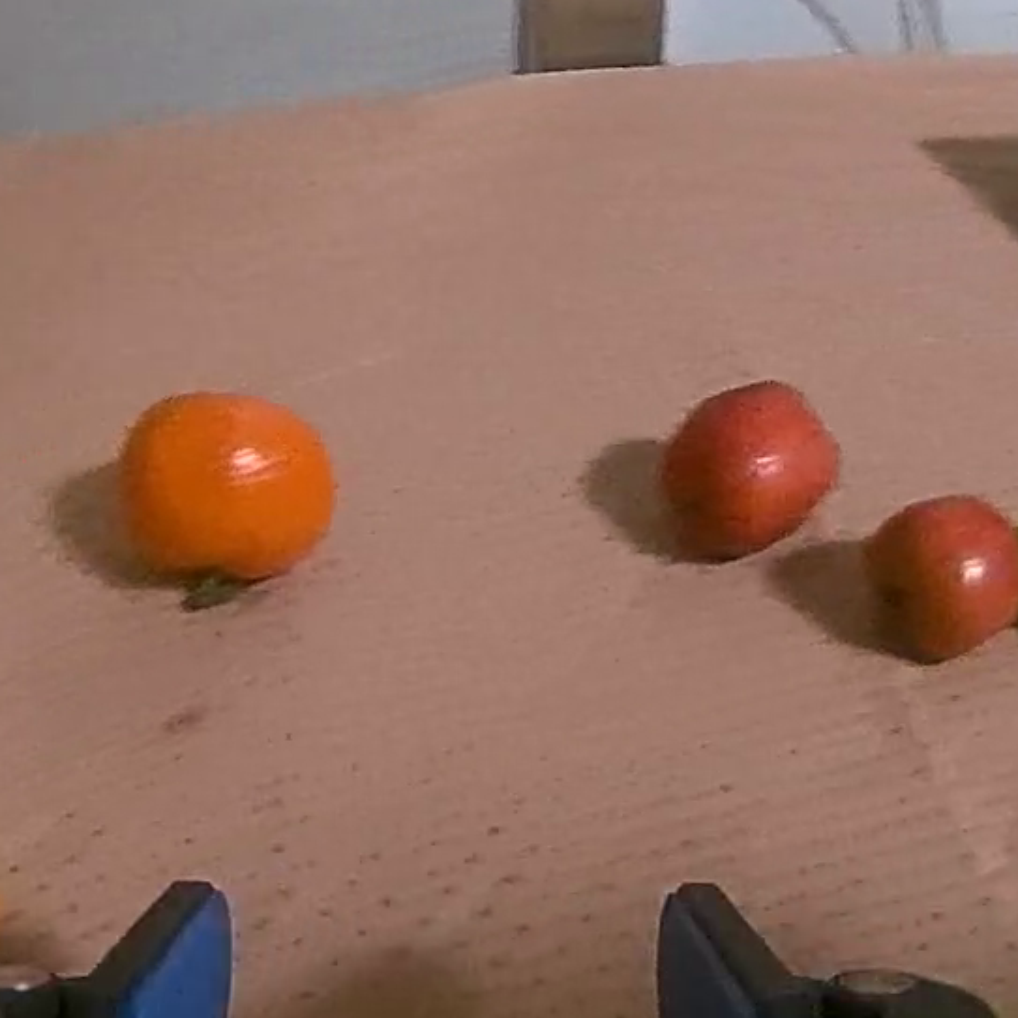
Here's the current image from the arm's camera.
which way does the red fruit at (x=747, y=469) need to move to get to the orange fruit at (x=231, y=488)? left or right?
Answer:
Left.
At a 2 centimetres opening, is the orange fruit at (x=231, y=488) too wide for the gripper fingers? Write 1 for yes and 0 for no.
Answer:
1
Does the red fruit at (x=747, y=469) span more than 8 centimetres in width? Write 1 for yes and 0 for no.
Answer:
0
